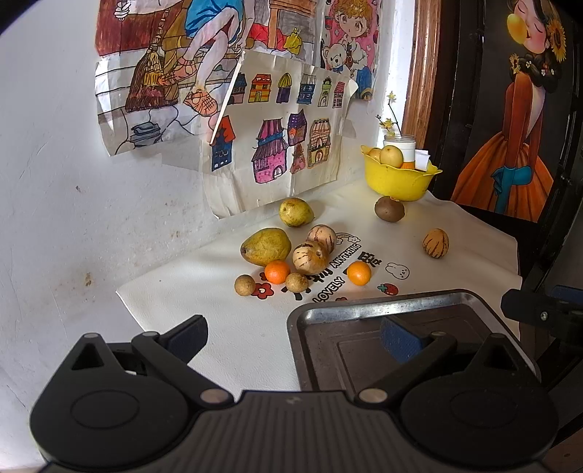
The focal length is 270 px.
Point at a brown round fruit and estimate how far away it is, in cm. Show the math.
Pixel: (390, 210)
Edges: (384, 221), (394, 199)
Span in pixels = sqrt((394 - 384)**2 + (221 - 199)**2) = 24 px
Real span ~ 4.9 cm
Depth = focal length * real span / span in pixels = 270 * 4.9 / 24 = 55.1 cm
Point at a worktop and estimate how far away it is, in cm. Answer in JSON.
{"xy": [226, 312], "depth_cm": 31.2}
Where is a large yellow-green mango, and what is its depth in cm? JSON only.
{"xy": [265, 246], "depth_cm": 35.8}
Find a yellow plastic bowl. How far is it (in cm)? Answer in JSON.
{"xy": [399, 181], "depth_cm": 58.2}
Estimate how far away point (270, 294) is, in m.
0.344
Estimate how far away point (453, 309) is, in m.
0.340
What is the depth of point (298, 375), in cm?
23.3
